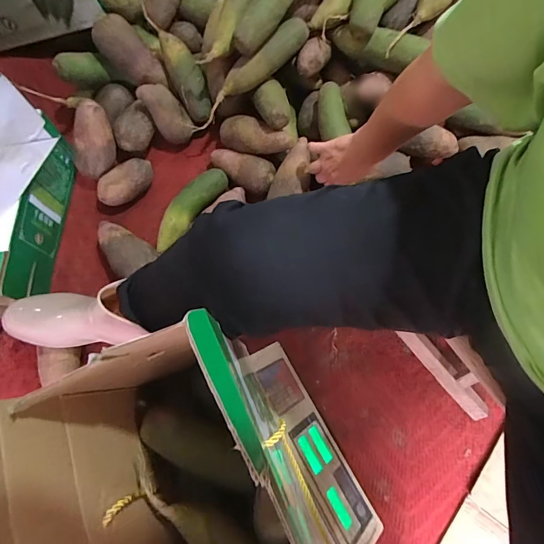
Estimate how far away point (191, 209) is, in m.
0.669
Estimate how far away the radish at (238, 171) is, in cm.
70.6
